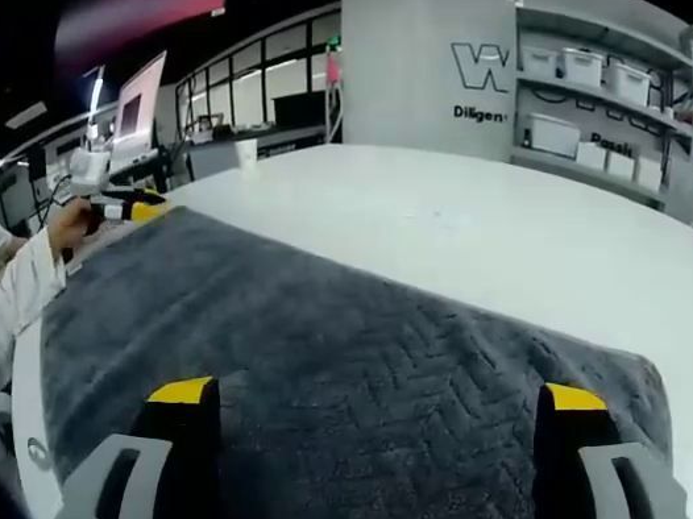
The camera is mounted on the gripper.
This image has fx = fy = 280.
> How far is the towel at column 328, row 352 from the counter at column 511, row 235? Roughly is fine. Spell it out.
Twenty-eight centimetres.
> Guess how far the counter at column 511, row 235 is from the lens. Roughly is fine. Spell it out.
Thirty-two centimetres.
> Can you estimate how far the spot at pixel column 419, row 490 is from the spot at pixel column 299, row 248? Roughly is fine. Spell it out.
Twenty-six centimetres.
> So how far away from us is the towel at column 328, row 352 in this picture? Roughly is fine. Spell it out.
Eighteen centimetres.
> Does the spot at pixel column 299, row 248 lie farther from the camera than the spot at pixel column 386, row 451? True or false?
True.
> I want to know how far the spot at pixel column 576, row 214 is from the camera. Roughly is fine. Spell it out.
Thirty-nine centimetres.
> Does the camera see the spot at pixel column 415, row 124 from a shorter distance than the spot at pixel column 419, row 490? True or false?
False.
